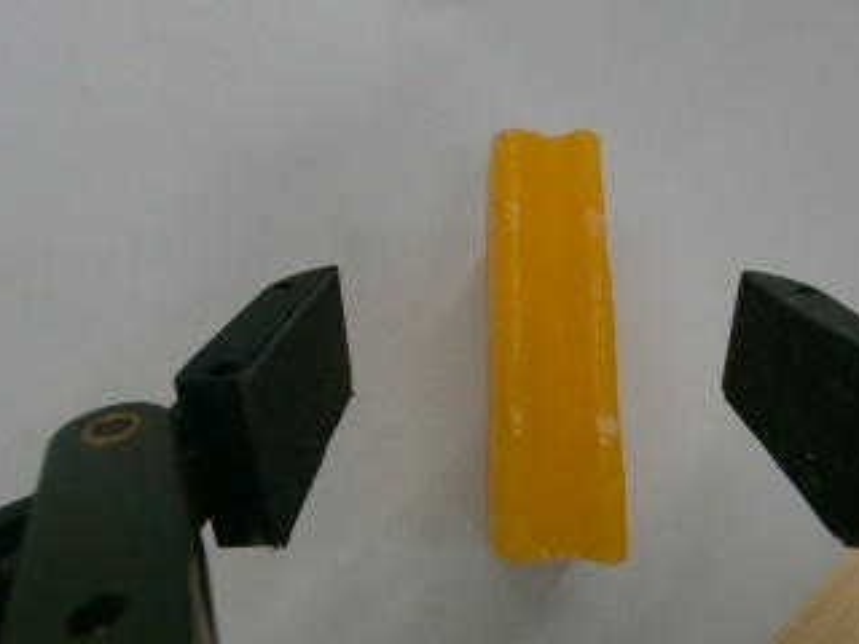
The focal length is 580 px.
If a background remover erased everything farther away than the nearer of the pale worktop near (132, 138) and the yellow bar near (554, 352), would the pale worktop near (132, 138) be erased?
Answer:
yes
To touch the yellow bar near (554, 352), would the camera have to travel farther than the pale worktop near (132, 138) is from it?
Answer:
no
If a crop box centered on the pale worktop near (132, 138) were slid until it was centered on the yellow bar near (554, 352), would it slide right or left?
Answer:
right
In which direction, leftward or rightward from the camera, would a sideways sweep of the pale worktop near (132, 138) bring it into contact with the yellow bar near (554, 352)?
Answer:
rightward
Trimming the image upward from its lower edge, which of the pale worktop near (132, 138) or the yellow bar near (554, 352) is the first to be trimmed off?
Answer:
the yellow bar
